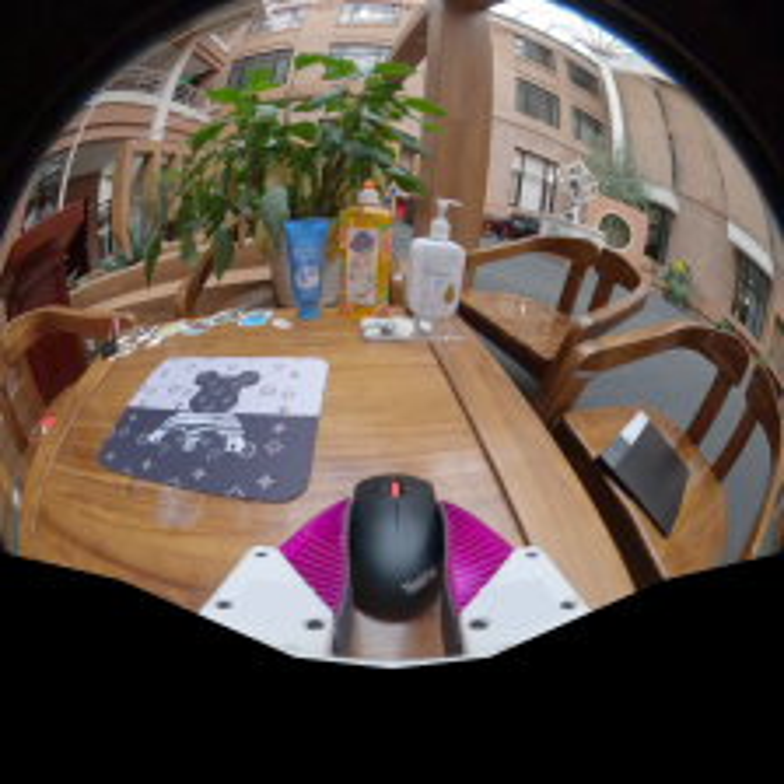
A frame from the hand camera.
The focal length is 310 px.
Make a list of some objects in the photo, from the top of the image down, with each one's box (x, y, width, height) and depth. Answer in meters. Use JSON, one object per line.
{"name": "yellow liquid bottle", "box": [340, 182, 52, 136], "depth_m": 0.396}
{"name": "white pump bottle", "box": [406, 200, 60, 118], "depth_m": 0.443}
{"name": "blue squeeze tube", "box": [284, 217, 45, 101], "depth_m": 0.405}
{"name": "wooden chair", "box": [458, 238, 193, 158], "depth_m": 0.883}
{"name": "bear print mouse pad", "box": [98, 357, 231, 147], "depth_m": 0.267}

